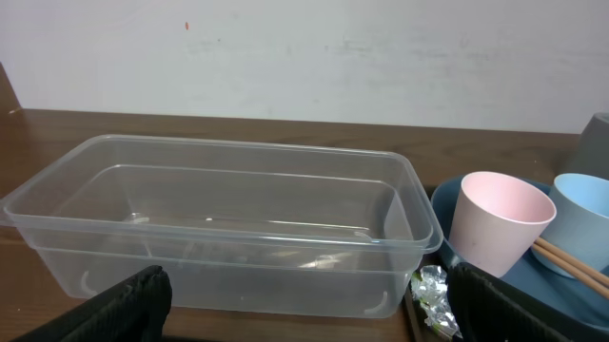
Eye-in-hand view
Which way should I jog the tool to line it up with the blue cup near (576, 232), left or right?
right
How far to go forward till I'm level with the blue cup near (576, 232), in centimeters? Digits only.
15.1
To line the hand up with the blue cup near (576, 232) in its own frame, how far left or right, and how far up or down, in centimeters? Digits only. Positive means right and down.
24.0, 9.6
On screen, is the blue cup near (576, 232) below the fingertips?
no
